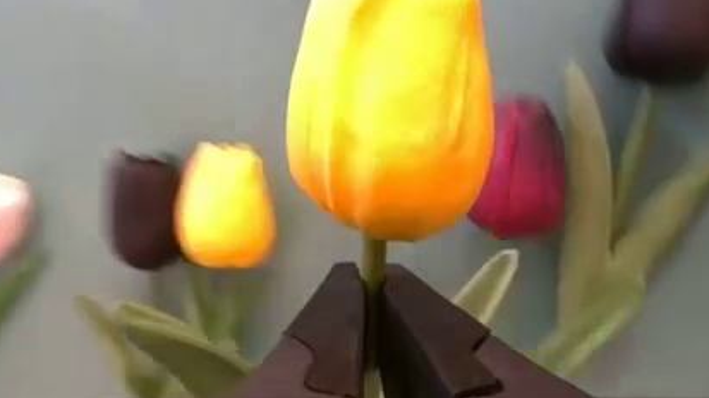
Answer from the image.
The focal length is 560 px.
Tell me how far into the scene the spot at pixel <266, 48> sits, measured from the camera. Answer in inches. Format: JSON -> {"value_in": 8.8}
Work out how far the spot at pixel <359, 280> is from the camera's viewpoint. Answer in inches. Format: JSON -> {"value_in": 3.7}
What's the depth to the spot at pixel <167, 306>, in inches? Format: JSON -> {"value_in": 9.6}
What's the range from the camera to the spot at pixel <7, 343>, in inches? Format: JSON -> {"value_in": 10.5}
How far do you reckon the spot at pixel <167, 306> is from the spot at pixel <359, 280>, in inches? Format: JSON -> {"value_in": 6.8}
